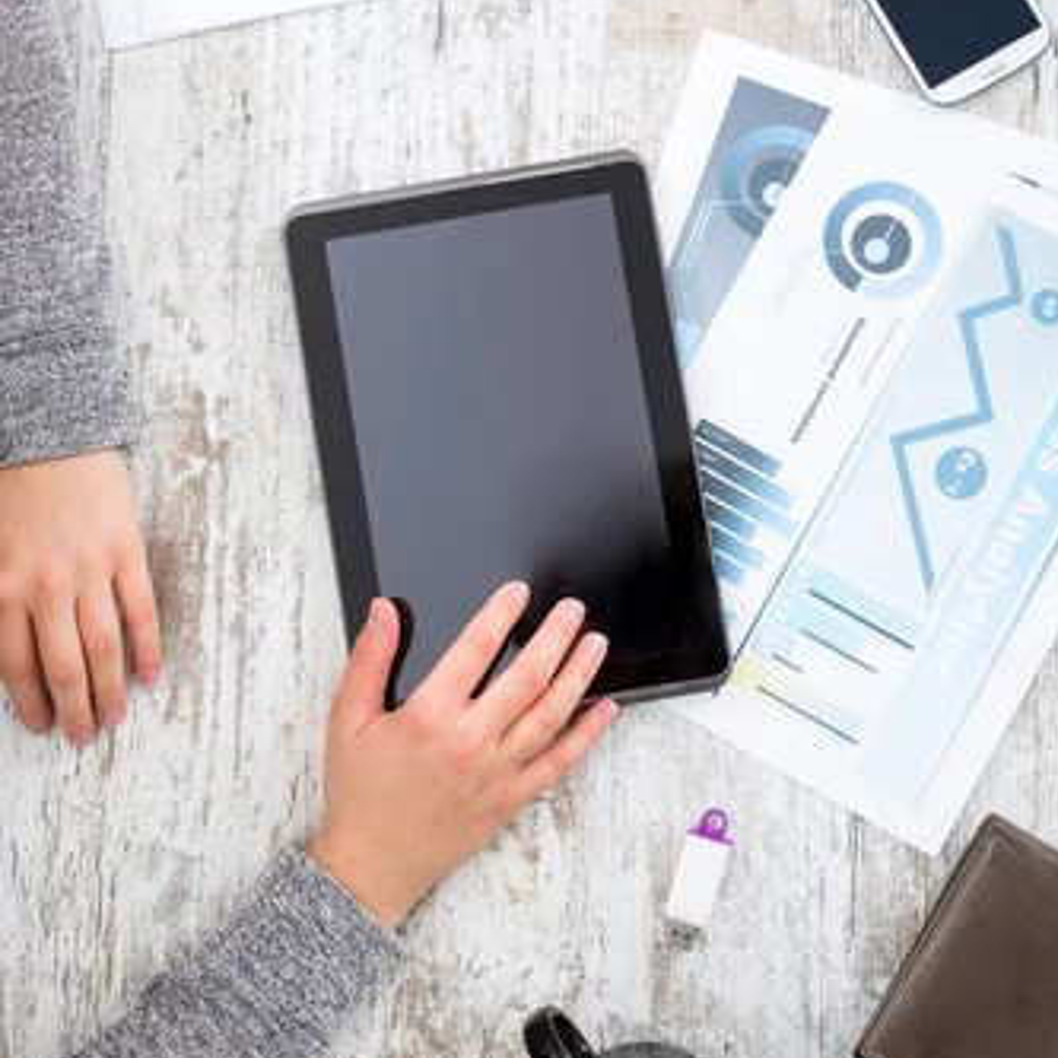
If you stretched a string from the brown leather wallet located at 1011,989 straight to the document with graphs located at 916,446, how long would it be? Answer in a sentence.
The Euclidean distance from the brown leather wallet located at 1011,989 to the document with graphs located at 916,446 measures 24.6 centimeters.
